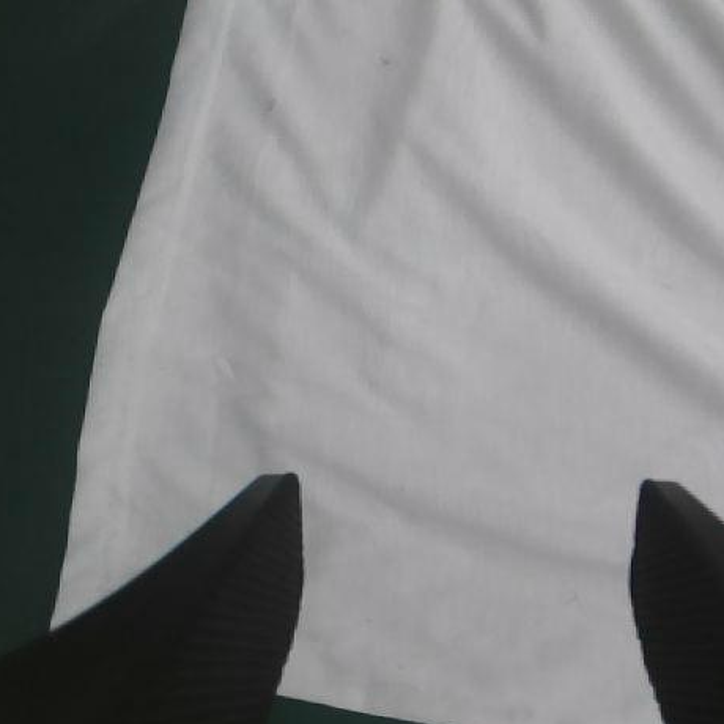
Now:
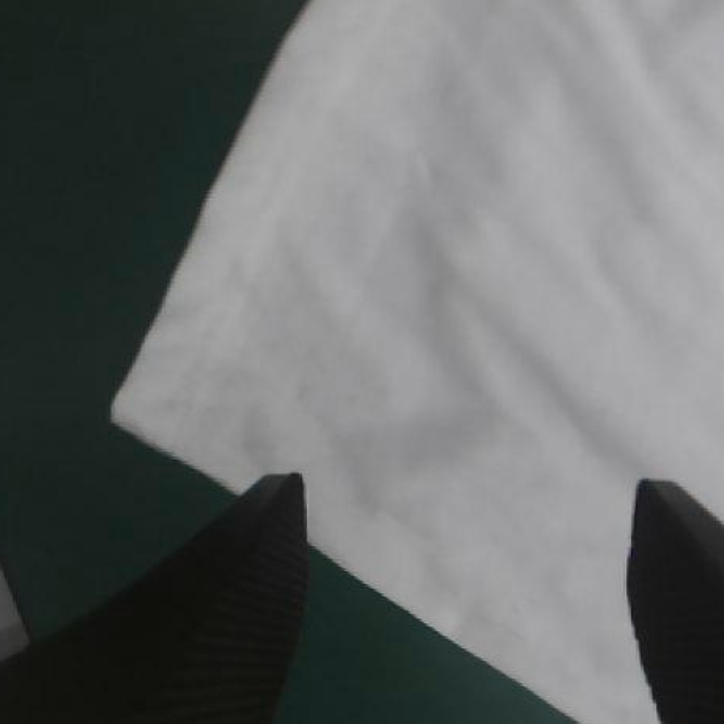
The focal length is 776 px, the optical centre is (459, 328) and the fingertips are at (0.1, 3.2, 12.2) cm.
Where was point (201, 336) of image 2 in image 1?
[103, 554]
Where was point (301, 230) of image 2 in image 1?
[153, 445]
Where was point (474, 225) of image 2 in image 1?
[272, 393]
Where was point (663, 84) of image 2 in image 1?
[364, 249]
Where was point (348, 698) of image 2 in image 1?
out of view
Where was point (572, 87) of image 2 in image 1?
[306, 274]
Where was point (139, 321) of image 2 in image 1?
[55, 560]
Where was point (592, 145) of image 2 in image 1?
[333, 307]
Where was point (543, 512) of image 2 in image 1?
[395, 583]
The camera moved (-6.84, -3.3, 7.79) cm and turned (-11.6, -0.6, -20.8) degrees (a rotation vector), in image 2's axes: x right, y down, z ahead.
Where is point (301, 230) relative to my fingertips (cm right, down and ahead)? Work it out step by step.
In image 1: (153, 445)
Lens distortion: small
With the camera's turn undone = (153, 445) rotated by (11.6, 0.6, 20.8) degrees = (168, 176)
Parallax in x = 168 − 301 = -133 px
Pixels from centre = 168 − 459 = -291 px
Depth = (focal length × move right − pixels from centre × move ahead) ÷ parallax = (776 × (-6.84) − (-291) × 7.79) ÷ (-133) = (-5307.84 − (-2266.89)) ÷ (-133) = -3040.95 ÷ (-133) = 22.9 cm
Right of the camera = (x − centre x) × depth ÷ focal length = (301 − 459) × 22.9 ÷ 776 = -4.7 cm
Down from the camera = (y − centre y) × depth ÷ focal length = (230 − 328) × 22.9 ÷ 776 = -2.9 cm
From the fingertips = (right, down, depth) − fingertips = (-4.7, -2.9, 22.9) − (0.1, 3.2, 12.2) = (-4.8, -6.1, 10.7) cm
Between the fingers? no
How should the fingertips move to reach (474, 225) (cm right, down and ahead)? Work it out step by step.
In image 1: (272, 393)
Lens distortion: small
With the camera's turn undone = (272, 393) rotated by (11.6, 0.6, 20.8) degrees = (296, 169)
Parallax in x = 296 − 474 = -178 px
Pixels from centre = 296 − 459 = -163 px
Depth = (focal length × move right − pixels from centre × move ahead) ÷ parallax = (776 × (-6.84) − (-163) × 7.79) ÷ (-178) = (-5307.84 − (-1269.77)) ÷ (-178) = -4038.07 ÷ (-178) = 22.7 cm
Right of the camera = (x − centre x) × depth ÷ focal length = (474 − 459) × 22.7 ÷ 776 = 0.4 cm
Down from the camera = (y − centre y) × depth ÷ focal length = (225 − 328) × 22.7 ÷ 776 = -3.0 cm
From the fingertips = (right, down, depth) − fingertips = (0.4, -3.0, 22.7) − (0.1, 3.2, 12.2) = (0.3, -6.2, 10.5) cm
Between the fingers? no
